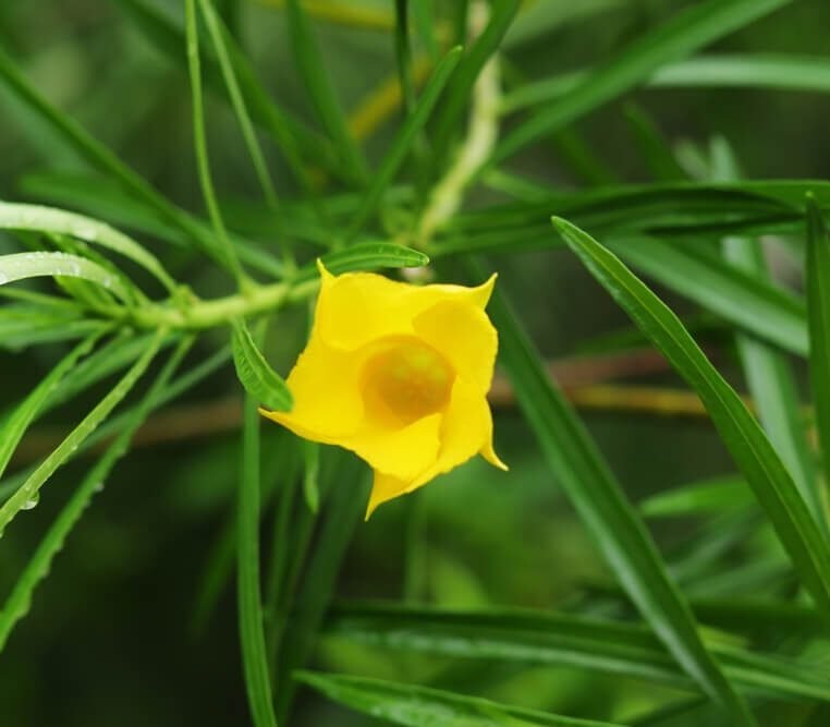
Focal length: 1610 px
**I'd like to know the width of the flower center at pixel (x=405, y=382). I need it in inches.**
about 0.7 inches

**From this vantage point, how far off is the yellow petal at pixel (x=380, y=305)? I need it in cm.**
about 30.8 centimeters

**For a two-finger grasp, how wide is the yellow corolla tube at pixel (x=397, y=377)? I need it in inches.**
about 1.8 inches

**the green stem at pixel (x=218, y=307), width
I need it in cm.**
about 0.6 centimeters

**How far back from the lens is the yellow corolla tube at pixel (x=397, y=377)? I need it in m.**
about 0.331 meters

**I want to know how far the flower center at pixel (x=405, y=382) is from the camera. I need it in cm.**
about 33.1 centimeters

